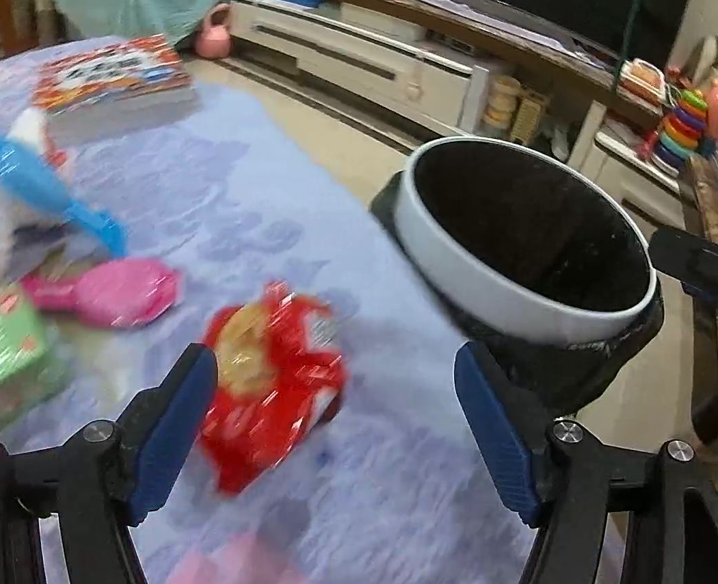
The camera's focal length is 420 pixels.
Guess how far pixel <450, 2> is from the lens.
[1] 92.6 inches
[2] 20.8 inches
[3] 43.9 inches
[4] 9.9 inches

3

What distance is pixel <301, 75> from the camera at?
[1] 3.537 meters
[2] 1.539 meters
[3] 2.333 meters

2

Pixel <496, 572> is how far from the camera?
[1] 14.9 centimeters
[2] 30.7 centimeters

1

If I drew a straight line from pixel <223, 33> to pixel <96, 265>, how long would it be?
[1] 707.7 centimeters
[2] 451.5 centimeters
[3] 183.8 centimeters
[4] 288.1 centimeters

3

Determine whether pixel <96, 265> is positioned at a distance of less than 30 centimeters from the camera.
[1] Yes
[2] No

1

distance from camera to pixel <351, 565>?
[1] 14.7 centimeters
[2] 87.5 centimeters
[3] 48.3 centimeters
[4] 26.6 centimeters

1

